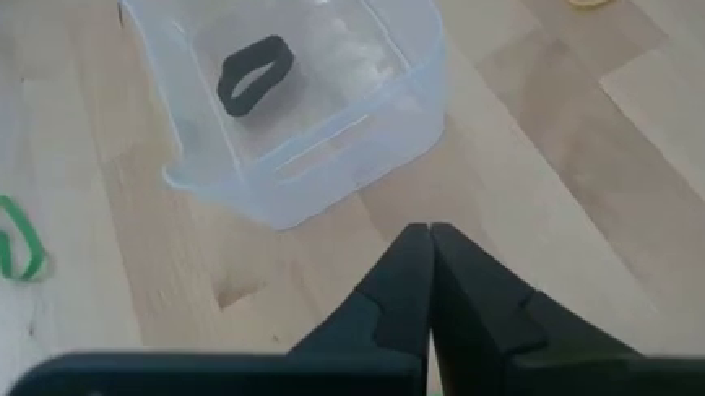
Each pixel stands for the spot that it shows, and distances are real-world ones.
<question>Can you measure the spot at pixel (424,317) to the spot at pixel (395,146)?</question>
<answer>202 mm.</answer>
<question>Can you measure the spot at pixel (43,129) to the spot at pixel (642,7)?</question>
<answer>396 mm.</answer>
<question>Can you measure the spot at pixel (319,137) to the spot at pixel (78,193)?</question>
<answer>203 mm.</answer>
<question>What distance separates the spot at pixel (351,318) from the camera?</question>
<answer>68 mm.</answer>
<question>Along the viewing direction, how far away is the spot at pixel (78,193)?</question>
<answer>344 mm.</answer>
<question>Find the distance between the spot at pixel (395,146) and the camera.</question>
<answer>268 mm.</answer>
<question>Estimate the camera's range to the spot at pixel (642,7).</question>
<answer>283 mm.</answer>
